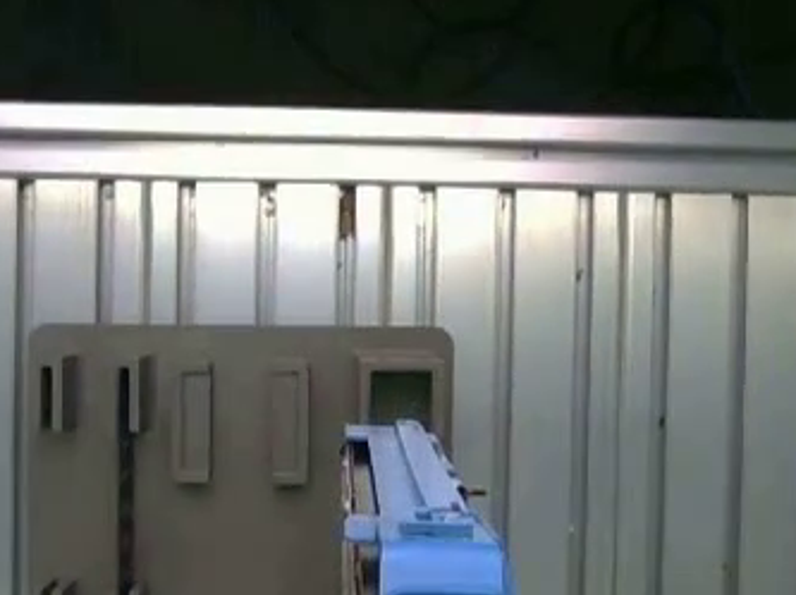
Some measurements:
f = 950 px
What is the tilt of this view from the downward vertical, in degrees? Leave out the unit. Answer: 4
